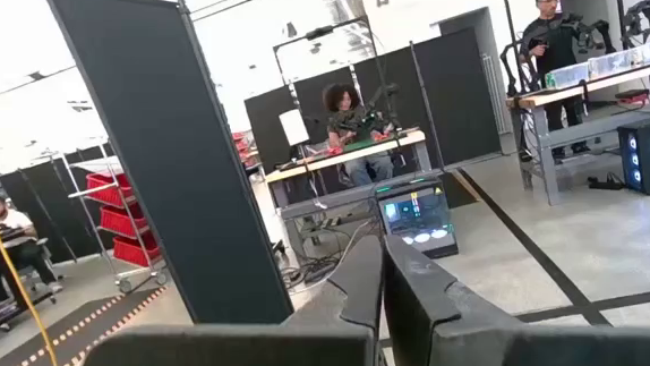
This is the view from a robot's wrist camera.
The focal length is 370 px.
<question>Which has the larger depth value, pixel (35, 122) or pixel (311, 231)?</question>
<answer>Pixel (35, 122).</answer>
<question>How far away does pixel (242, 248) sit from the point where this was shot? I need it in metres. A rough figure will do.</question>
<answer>Roughly 1.6 m.</answer>
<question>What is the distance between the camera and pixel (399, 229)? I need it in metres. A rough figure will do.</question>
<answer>Roughly 2.7 m.</answer>
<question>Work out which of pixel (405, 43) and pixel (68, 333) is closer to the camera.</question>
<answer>Pixel (68, 333).</answer>
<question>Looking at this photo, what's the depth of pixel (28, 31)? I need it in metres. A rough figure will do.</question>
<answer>Roughly 3.5 m.</answer>
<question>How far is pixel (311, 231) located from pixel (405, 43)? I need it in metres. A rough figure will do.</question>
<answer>Roughly 2.8 m.</answer>
